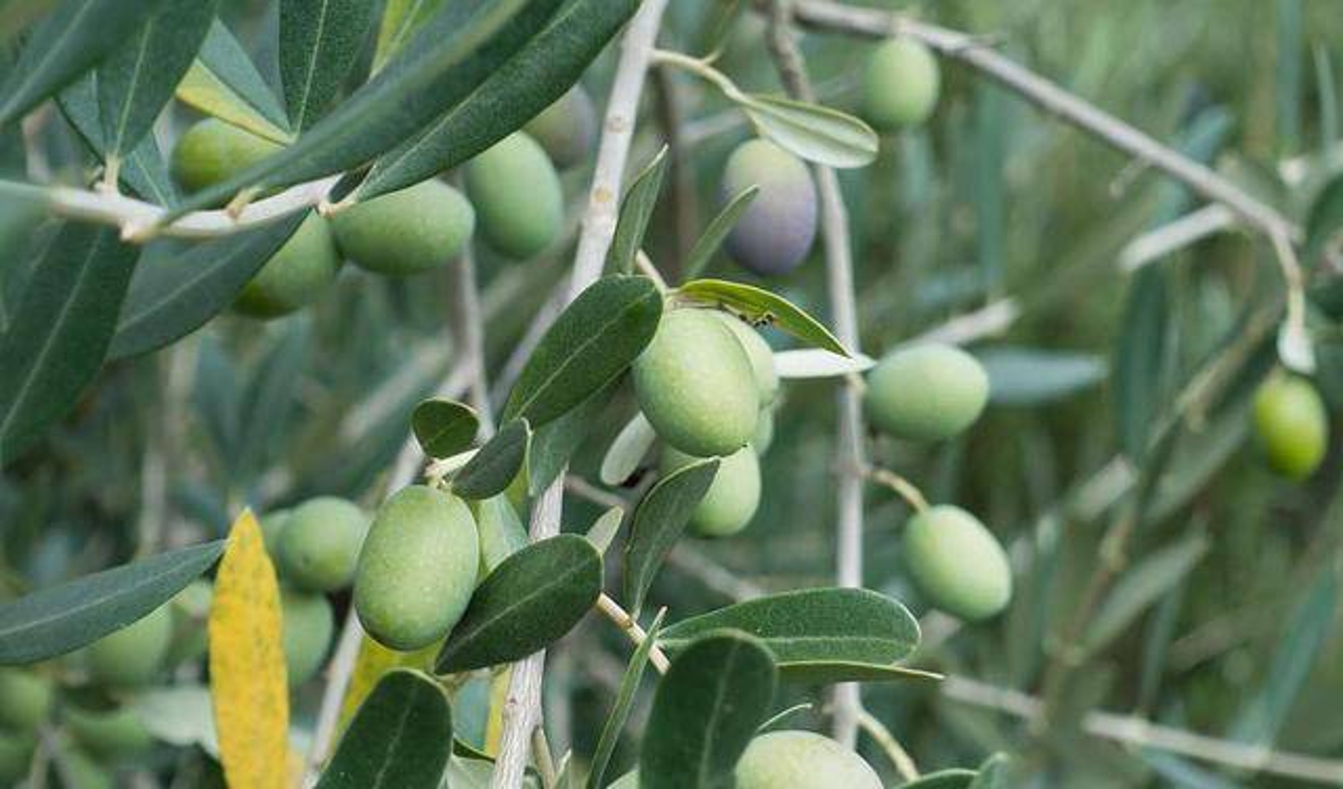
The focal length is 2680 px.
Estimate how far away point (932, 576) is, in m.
0.463
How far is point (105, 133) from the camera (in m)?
0.352
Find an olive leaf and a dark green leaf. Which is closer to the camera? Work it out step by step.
Olive leaf: pixel (525, 605), depth ≈ 34.8 cm
Dark green leaf: pixel (192, 284), depth ≈ 41.3 cm
Comparison: 34.8 < 41.3
Closer to the camera: olive leaf
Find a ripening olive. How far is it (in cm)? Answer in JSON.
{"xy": [416, 567], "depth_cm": 34.8}
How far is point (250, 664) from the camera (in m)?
0.360
